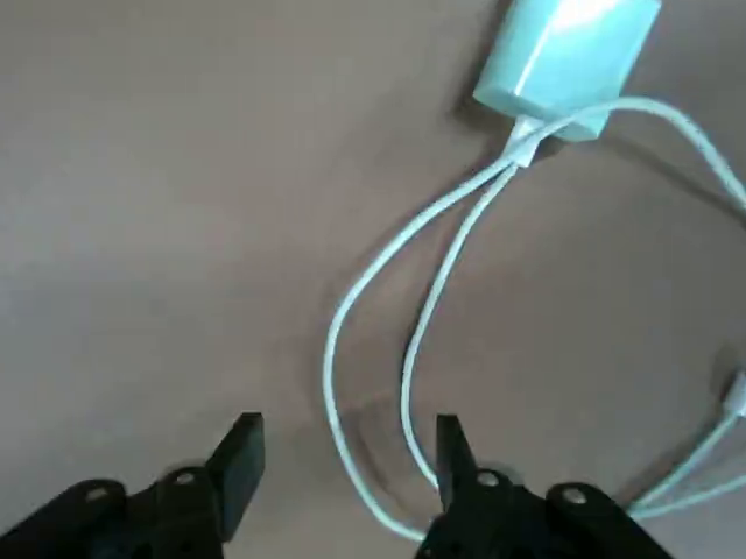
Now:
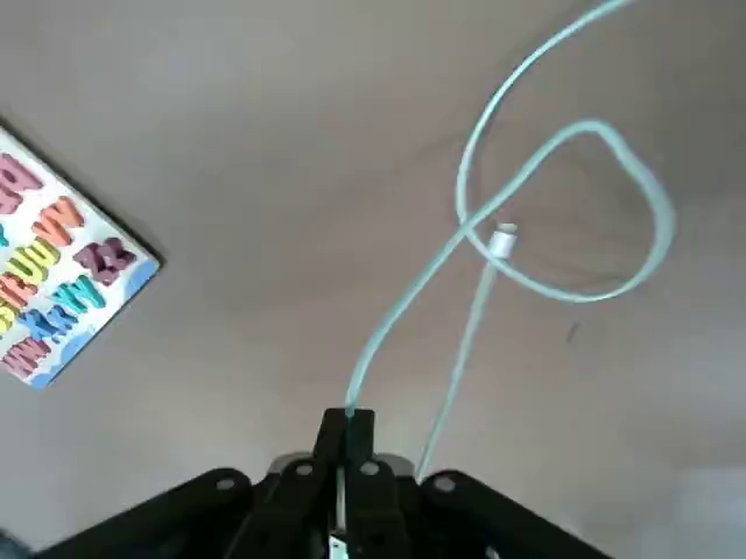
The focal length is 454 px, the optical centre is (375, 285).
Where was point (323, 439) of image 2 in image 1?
on the gripper
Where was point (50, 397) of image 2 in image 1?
out of view
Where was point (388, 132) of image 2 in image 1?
[87, 453]
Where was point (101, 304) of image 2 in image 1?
out of view
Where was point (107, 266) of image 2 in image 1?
out of view
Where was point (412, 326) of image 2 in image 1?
out of view
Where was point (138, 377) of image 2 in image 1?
out of view
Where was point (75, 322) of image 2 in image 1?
out of view
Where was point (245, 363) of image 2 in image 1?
out of view
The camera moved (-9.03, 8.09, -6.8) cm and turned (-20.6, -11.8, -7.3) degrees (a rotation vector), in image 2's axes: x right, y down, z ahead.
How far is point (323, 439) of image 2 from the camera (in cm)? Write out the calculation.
Same point in image 1: it moves with the camera, so can't triangulate
Estimated depth ≈ 12.7 cm
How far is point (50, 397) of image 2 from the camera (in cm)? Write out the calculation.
Same point in image 1: out of view, so can't triangulate
Estimated depth ≈ 53.9 cm
